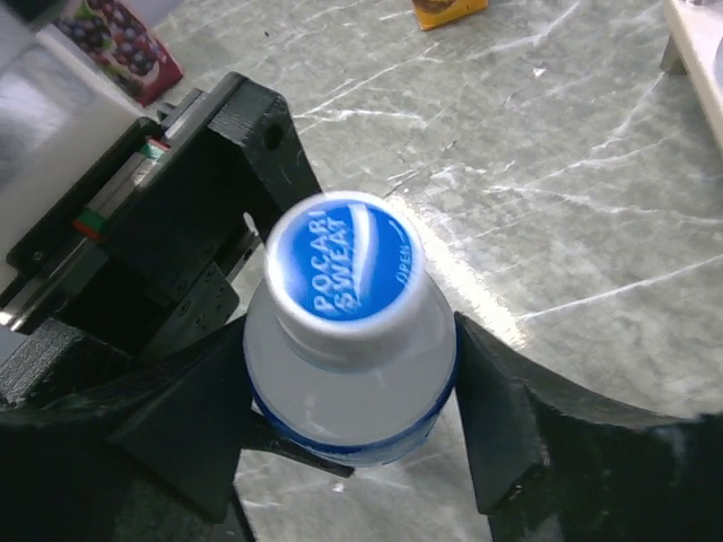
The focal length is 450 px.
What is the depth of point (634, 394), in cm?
27.9
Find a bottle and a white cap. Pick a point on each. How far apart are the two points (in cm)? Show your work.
Bottle: pixel (350, 339), depth ≈ 7.9 cm
White cap: pixel (347, 277), depth ≈ 8.0 cm
Difference across the image ≈ 1.1 cm
Depth difference = 8.0 - 7.9 = 0.1 cm
Distance = sqrt(difference across the image^2 + depth difference^2) = sqrt(1.1^2 + 0.1^2) = 1.1 cm
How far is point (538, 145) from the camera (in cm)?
36.7
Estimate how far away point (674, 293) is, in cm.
29.3
